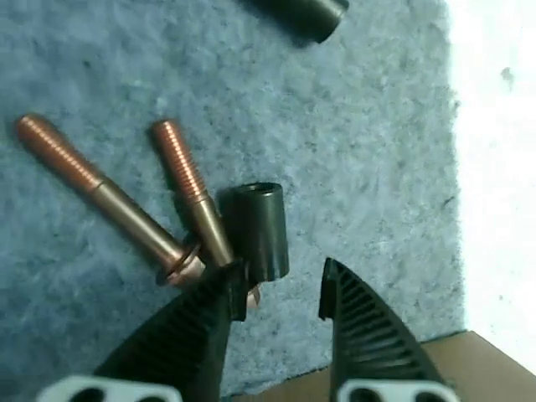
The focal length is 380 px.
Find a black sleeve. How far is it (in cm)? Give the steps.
Location: (259, 225)
Endpoints: (247, 184), (269, 280)
Size in pixels = √((269 − 247)² + (280 − 184)²) = 98 px
Real size ≈ 3.6 cm
Distance = focal length × real size / size in pixels = 380 × 3.6 / 98 = 14.0 cm
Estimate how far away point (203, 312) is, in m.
0.10
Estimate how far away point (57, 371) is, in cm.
13.8
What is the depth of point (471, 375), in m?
0.16
